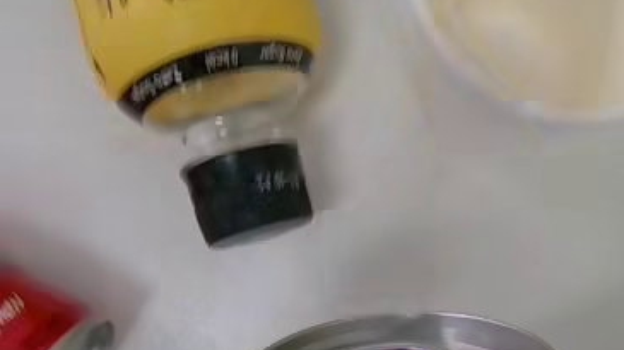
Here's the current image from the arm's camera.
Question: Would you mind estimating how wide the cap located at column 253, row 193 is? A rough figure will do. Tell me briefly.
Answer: Around 3cm, I'd say.

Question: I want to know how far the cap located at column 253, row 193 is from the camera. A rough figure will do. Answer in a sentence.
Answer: The camera is 17cm from the cap located at column 253, row 193.

